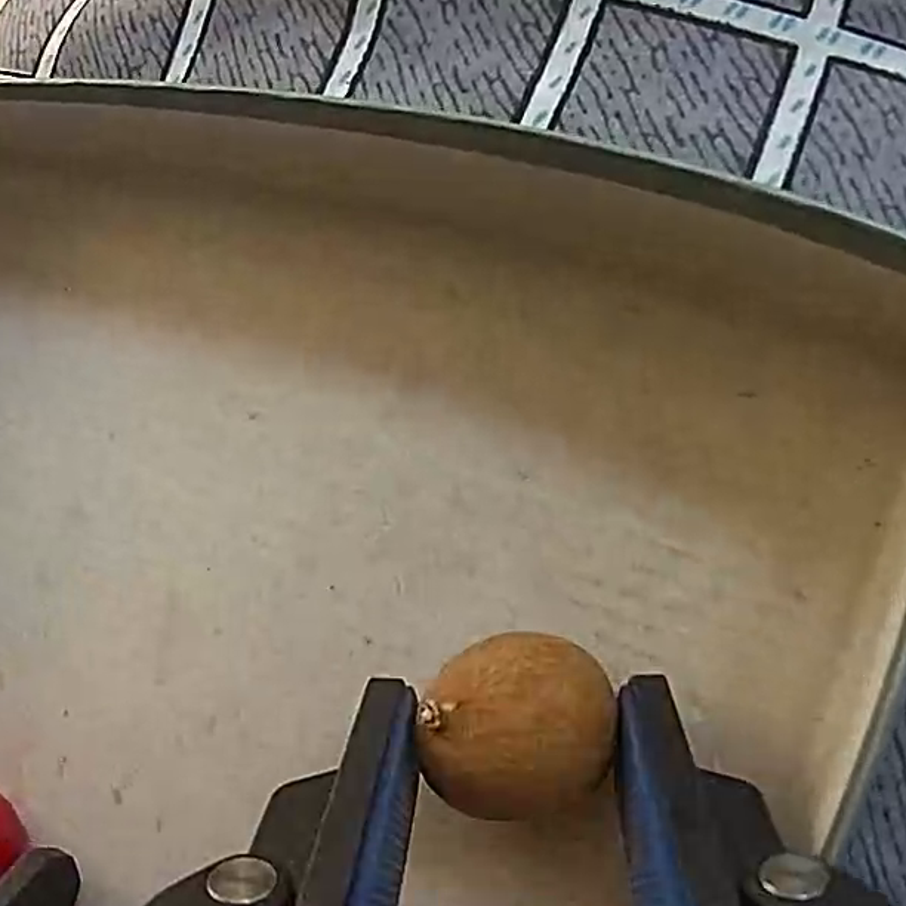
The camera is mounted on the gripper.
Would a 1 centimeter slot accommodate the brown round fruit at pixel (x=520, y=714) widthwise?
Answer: nope
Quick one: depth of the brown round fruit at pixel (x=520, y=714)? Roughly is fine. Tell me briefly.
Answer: Depth: 11 centimeters.
